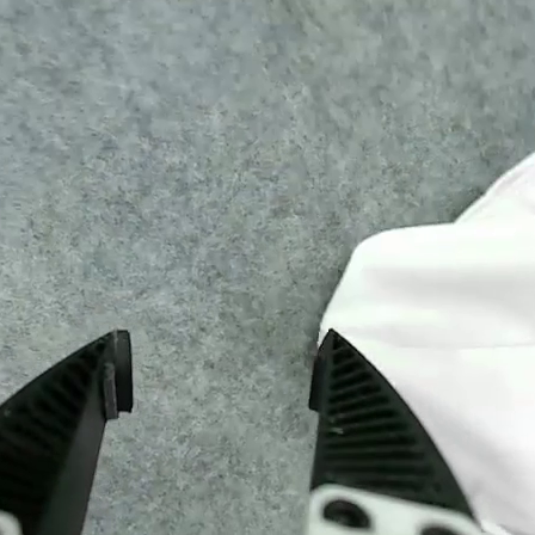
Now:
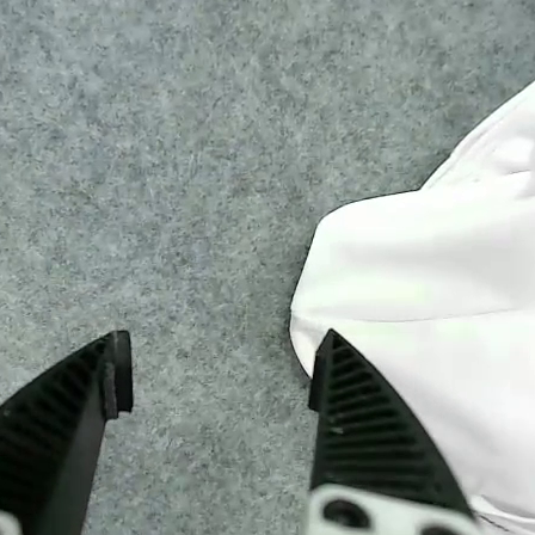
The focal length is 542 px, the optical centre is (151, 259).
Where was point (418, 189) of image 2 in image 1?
[451, 221]
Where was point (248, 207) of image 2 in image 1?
[286, 227]
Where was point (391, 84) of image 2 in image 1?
[432, 121]
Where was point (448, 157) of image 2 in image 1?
[482, 194]
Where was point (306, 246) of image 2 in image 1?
[339, 270]
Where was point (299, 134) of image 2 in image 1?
[341, 163]
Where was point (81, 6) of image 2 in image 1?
[146, 25]
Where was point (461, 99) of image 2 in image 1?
[498, 140]
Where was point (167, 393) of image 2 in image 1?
[191, 402]
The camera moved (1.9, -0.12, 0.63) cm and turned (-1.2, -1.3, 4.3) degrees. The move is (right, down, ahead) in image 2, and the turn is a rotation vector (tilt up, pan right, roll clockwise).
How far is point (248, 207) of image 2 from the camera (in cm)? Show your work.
Same point in image 1: (286, 227)
Lens distortion: small
With the camera's turn undone = (286, 227) rotated by (1.2, 1.3, -4.3) degrees = (296, 205)
Shift in x = 296 − 248 = 48 px
Pixels from centre = 296 − 151 = 145 px
Depth = (focal length × move right − pixels from centre × move ahead) ÷ shift = (542 × 1.9 − 145 × 0.63) ÷ 48 = (1029.8 − 91.35) ÷ 48 = 938.45 ÷ 48 = 19.6 cm
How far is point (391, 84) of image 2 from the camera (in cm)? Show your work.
Same point in image 1: (432, 121)
Lens distortion: small
With the camera's turn undone = (432, 121) rotated by (1.2, 1.3, -4.3) degrees = (438, 86)
Shift in x = 438 − 391 = 47 px
Pixels from centre = 438 − 151 = 287 px
Depth = (focal length × move right − pixels from centre × move ahead) ÷ shift = (542 × 1.9 − 287 × 0.63) ÷ 47 = (1029.8 − 180.81) ÷ 47 = 848.99 ÷ 47 = 18.1 cm
